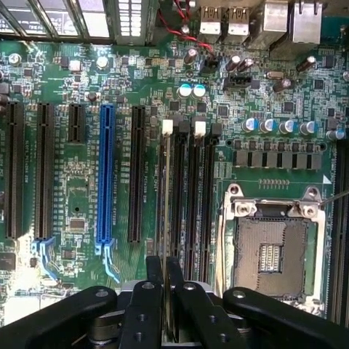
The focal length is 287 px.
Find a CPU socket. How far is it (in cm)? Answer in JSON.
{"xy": [270, 254], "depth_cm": 19.9}
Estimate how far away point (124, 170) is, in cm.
19.6
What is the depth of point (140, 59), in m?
0.194
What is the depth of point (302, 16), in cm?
16.6
